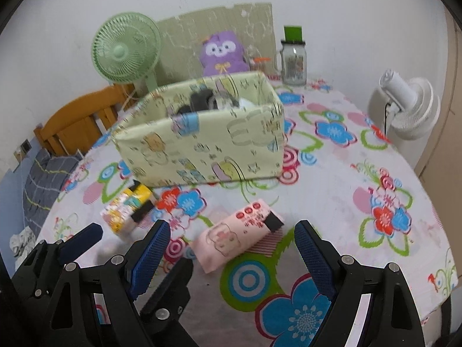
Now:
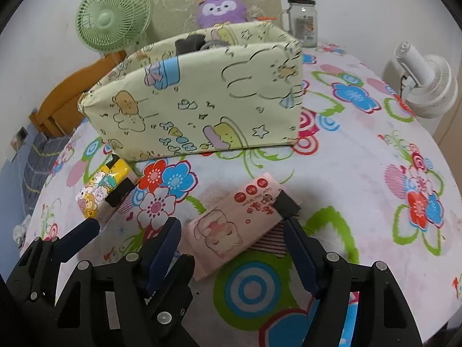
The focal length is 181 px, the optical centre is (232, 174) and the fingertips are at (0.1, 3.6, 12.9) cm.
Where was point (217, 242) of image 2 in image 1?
[222, 246]
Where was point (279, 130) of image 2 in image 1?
[267, 166]
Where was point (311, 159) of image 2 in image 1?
[292, 188]
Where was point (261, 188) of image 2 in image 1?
[255, 209]
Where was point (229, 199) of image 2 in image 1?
[232, 217]
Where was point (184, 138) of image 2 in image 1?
[197, 171]
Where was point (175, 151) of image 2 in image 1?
[188, 181]
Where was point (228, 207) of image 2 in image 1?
[231, 222]
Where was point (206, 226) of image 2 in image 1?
[215, 234]
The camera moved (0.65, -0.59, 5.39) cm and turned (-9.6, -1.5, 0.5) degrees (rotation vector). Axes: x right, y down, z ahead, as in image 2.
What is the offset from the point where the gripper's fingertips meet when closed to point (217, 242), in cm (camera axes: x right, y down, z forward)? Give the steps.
In image 1: (222, 246)
Lens distortion: small
Without the rotation = (222, 246) rotated by (9.6, 1.5, -0.5) degrees = (228, 213)
Parallax in y = 213 - 242 = -29 px
Pixels from centre = 213 - 174 = 39 px
Depth = (focal length · move down - pixels from centre · move ahead) / parallax = (181 · (-0.59) - 39 · 5.39) / (-29) = (-106.79 - 210.21) / (-29) = -317 / (-29) = 10.9 cm
Right of the camera ≈ -1.0 cm
Down from the camera ≈ 4.4 cm
Offset = (right, down, depth) - fingertips = (-1.0, 4.4, 10.9) - (0.1, 3.6, 12.9) = (-1.1, 0.8, -2.0) cm
Between the fingers? yes
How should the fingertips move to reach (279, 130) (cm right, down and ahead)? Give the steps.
In image 1: (267, 166)
Lens distortion: small
Without the rotation = (267, 166) rotated by (9.6, 1.5, -0.5) degrees = (273, 135)
Parallax in x = 273 - 279 = -6 px, too small to triangulate
Depth ≈ 14.5 cm
Right of the camera ≈ 4.0 cm
Down from the camera ≈ -3.7 cm
Offset = (right, down, depth) - fingertips = (4.0, -3.7, 14.5) - (0.1, 3.6, 12.9) = (3.9, -7.3, 1.6) cm
Between the fingers? no
